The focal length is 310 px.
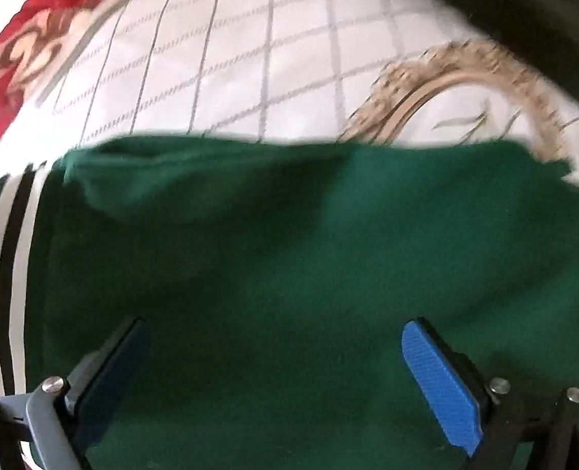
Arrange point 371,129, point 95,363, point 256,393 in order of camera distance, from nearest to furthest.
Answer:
point 95,363 → point 256,393 → point 371,129

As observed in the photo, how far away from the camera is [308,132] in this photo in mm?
206

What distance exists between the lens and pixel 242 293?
0.545 feet

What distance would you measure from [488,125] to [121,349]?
26.6 centimetres

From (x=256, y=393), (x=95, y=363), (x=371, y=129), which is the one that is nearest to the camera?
(x=95, y=363)

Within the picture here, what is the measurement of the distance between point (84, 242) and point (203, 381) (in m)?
0.106

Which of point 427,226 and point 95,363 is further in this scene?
point 427,226

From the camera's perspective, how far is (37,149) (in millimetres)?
224

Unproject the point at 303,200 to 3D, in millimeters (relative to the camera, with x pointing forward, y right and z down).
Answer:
(172, 7, -19)

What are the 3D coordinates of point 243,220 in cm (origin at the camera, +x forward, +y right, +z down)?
(16.9, -2.5, -0.8)

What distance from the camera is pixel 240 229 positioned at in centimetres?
16.9

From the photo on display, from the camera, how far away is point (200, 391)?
15.0 centimetres

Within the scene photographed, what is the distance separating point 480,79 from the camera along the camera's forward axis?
0.206m

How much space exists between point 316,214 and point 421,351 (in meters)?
0.098

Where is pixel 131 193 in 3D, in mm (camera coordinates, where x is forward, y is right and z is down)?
(160, -89, -23)

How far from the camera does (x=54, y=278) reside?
0.147 metres

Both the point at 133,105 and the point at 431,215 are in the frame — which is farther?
the point at 133,105

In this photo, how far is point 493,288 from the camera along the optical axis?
0.510 feet

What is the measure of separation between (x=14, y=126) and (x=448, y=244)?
1.394ft

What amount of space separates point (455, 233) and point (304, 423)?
0.446 ft

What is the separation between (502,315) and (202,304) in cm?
17.4

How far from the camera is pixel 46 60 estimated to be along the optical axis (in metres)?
0.246

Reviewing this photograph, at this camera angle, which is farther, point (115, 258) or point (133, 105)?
point (133, 105)
